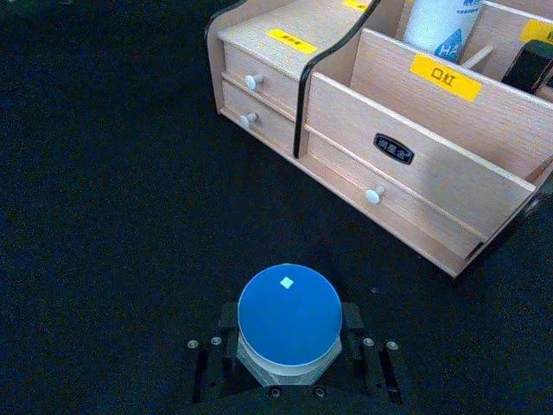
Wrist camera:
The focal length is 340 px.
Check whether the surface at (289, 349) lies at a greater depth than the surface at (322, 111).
no

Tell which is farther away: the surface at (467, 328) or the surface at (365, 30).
the surface at (365, 30)

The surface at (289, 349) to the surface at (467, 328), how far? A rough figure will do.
~6 inches

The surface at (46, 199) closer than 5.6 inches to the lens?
no

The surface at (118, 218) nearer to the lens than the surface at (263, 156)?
yes

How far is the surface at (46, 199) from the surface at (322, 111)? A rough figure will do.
~10 inches

